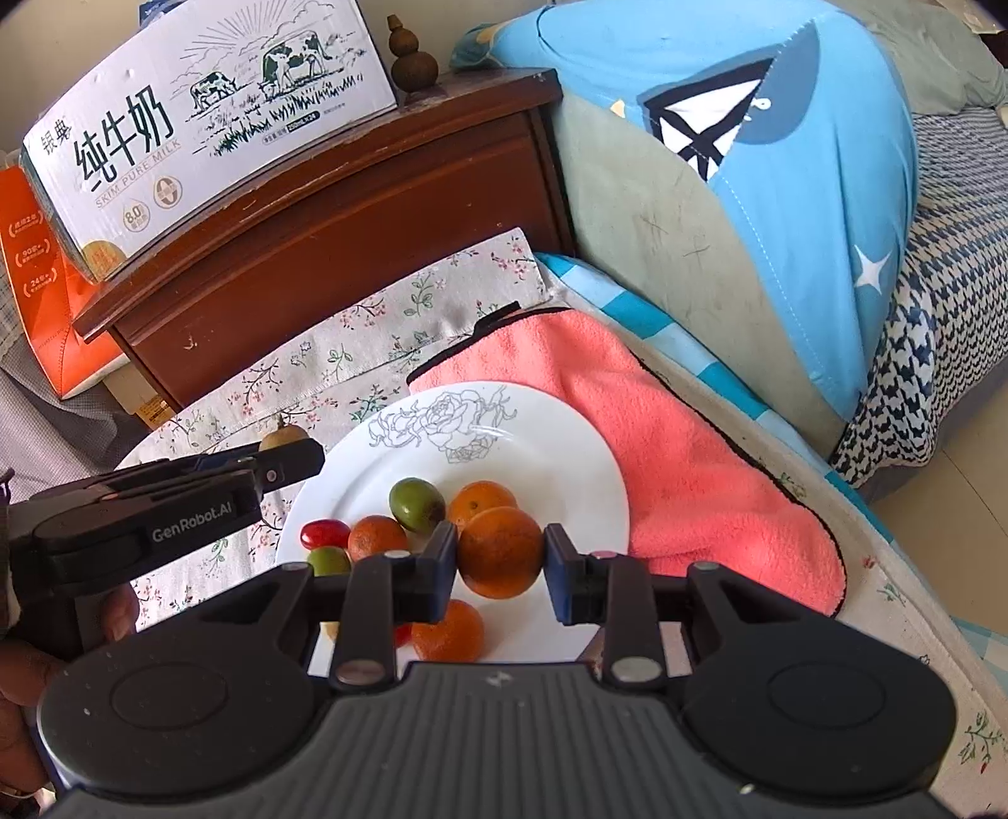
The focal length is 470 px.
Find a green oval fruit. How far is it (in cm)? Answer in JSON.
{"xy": [414, 501], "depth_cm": 23.4}
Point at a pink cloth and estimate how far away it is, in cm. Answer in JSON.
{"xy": [698, 501], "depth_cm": 19.9}
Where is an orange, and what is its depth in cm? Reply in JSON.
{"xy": [457, 638], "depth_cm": 18.1}
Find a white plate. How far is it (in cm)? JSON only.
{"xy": [453, 436], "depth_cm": 28.3}
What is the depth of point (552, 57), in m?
0.295
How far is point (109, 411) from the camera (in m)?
0.482
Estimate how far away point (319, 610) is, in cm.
8.5
